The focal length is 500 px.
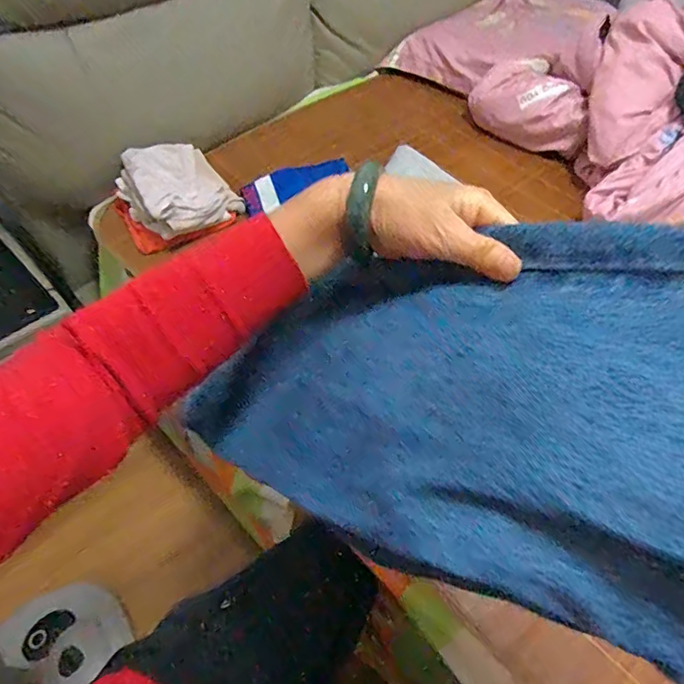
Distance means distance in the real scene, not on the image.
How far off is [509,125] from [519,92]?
73 millimetres

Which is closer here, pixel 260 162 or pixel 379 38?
pixel 260 162

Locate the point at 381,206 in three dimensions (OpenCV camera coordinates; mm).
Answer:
(25, -85, 316)

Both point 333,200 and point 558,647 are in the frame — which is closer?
point 333,200

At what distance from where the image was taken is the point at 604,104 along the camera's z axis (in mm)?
986

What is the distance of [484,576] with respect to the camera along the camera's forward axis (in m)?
0.221

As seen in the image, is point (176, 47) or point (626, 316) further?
point (176, 47)

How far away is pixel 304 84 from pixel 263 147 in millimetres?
245

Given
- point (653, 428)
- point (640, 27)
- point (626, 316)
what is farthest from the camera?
point (640, 27)

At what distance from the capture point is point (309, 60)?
48.23 inches

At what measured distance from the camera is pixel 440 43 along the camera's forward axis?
1.282 m

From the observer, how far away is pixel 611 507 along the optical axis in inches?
7.58

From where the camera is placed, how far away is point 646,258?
0.837ft

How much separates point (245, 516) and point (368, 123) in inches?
39.53

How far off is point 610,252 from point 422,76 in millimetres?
1259

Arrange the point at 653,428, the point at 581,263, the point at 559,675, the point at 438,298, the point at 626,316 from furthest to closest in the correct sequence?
the point at 559,675
the point at 438,298
the point at 581,263
the point at 626,316
the point at 653,428

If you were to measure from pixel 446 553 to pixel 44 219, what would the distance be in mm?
1162

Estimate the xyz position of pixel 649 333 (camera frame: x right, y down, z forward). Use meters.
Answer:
(0.145, -0.004, 0.236)

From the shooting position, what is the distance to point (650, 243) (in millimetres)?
253

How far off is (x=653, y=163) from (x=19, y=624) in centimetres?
153.7

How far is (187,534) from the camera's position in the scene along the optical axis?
1132mm

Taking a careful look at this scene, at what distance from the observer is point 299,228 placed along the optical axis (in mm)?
346

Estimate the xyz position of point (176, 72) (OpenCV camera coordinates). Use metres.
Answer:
(-0.365, -0.595, 1.120)
